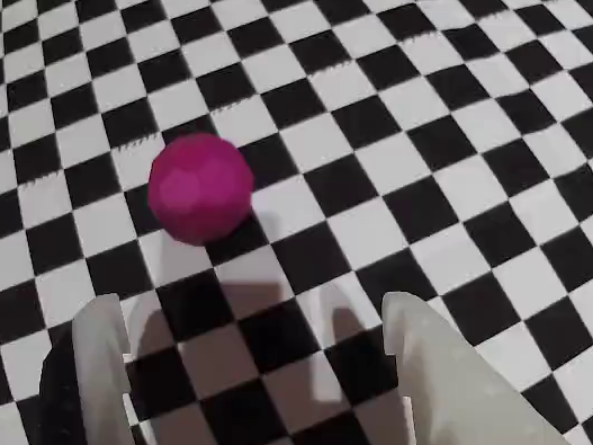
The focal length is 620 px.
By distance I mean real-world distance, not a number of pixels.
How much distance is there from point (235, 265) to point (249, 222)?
0.016 m

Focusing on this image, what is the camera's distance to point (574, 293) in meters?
0.186

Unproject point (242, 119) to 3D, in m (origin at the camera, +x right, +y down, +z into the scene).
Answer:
(-0.020, -0.038, 0.225)

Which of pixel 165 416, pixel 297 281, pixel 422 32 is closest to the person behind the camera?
pixel 165 416

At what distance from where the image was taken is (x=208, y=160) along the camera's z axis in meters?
0.181

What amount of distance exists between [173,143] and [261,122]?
0.154 ft

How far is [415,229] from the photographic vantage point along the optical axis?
20.0 cm

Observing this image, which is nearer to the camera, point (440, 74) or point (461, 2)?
point (440, 74)

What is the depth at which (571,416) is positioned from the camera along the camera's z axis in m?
0.167

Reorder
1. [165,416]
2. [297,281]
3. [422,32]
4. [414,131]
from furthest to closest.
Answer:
[422,32] → [414,131] → [297,281] → [165,416]

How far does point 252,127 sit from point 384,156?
49 millimetres

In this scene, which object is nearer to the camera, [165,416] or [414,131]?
[165,416]

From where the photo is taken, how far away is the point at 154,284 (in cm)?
19.5

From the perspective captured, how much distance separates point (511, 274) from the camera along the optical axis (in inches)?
7.50

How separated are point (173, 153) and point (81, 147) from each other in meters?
0.062

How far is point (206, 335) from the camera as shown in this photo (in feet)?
0.610

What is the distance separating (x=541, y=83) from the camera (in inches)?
8.98

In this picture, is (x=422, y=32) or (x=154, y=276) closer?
(x=154, y=276)

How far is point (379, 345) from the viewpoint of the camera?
18.2cm

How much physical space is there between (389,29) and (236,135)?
0.080 m

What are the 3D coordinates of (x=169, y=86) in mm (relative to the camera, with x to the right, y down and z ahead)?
(-51, -53, 235)

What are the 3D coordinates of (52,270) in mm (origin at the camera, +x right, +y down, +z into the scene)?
(-85, 17, 197)

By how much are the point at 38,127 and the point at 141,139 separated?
0.158 ft
